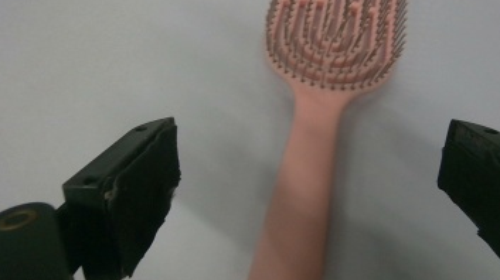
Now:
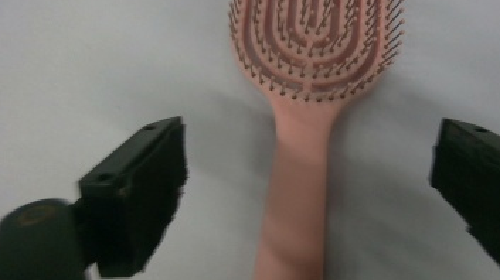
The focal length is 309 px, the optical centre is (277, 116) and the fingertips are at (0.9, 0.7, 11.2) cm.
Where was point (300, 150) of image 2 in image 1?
[313, 123]
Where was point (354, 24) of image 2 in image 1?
[366, 39]
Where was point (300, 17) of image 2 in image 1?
[321, 30]
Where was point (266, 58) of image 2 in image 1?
[292, 56]
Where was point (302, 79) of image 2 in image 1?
[320, 72]
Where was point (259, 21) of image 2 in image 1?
[288, 30]
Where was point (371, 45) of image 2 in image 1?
[379, 55]
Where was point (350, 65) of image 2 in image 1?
[361, 67]
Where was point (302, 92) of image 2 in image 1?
[319, 81]
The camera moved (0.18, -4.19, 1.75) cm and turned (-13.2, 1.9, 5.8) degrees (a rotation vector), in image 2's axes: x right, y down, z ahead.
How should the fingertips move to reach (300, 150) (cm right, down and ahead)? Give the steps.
In image 1: (313, 123)
Lens distortion: small
With the camera's turn undone = (313, 123) rotated by (13.2, -1.9, -5.8) degrees = (300, 48)
Disparity in y = 48 - 150 = -102 px
Pixels from centre = 48 - 116 = -68 px
Depth = (focal length × move down - pixels from centre × move ahead) / disparity = (309 × (-4.19) - (-68) × 1.75) / (-102) = (-1294.71 - (-119)) / (-102) = -1175.71 / (-102) = 11.5 cm
Right of the camera = (x - centre x) × depth / focal length = (300 - 277) × 11.5 / 309 = 0.9 cm
Down from the camera = (y - centre y) × depth / focal length = (150 - 116) × 11.5 / 309 = 1.3 cm
Offset = (right, down, depth) - fingertips = (0.9, 1.3, 11.5) - (0.9, 0.7, 11.2) = (0.0, 0.6, 0.3) cm
Between the fingers? yes
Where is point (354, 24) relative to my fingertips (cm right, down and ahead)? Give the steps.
In image 1: (366, 39)
Lens distortion: small
With the camera's turn undone = (366, 39) rotated by (13.2, -1.9, -5.8) degrees = (350, -51)
Disparity in y = -51 - 24 = -75 px
Pixels from centre = -51 - 116 = -167 px
Depth = (focal length × move down - pixels from centre × move ahead) / disparity = (309 × (-4.19) - (-167) × 1.75) / (-75) = (-1294.71 - (-292.25)) / (-75) = -1002.46 / (-75) = 13.4 cm
Right of the camera = (x - centre x) × depth / focal length = (354 - 277) × 13.4 / 309 = 3.3 cm
Down from the camera = (y - centre y) × depth / focal length = (24 - 116) × 13.4 / 309 = -4.0 cm
Offset = (right, down, depth) - fingertips = (3.3, -4.0, 13.4) - (0.9, 0.7, 11.2) = (2.4, -4.7, 2.2) cm
Between the fingers? no
